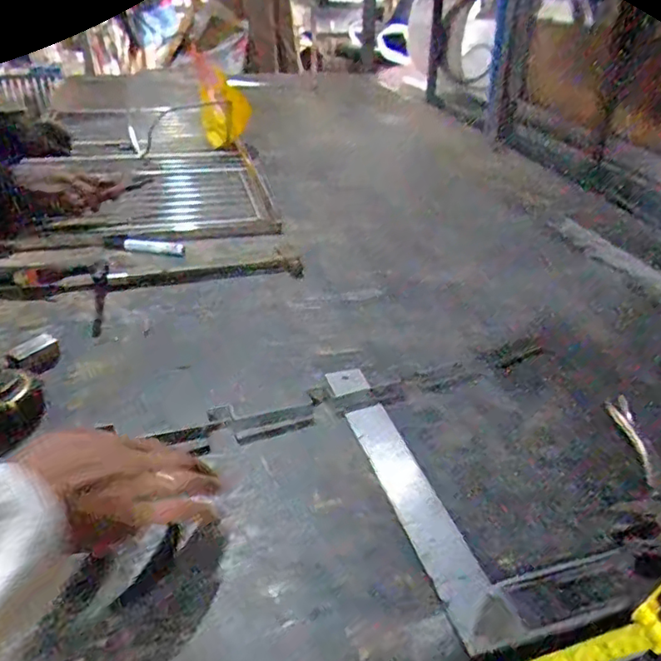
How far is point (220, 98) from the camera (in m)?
1.41
